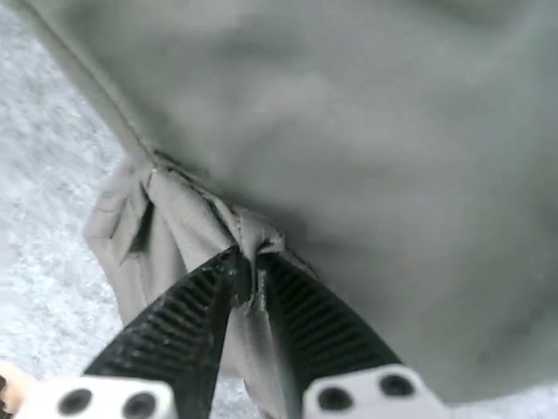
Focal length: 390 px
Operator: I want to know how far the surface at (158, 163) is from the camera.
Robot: 133 millimeters
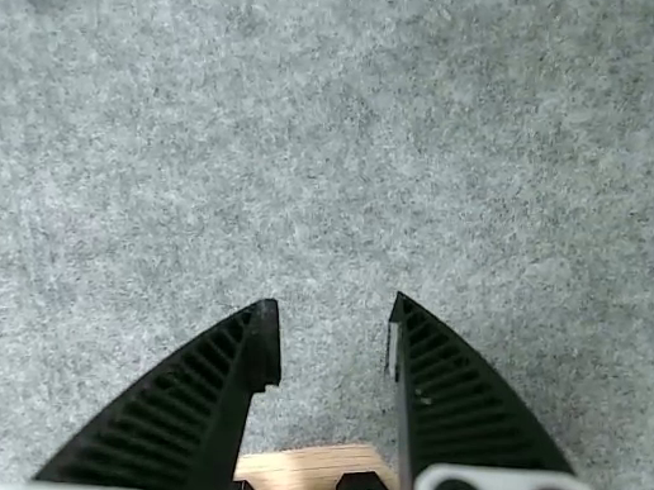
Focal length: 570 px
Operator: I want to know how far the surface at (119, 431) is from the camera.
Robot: 90 millimeters
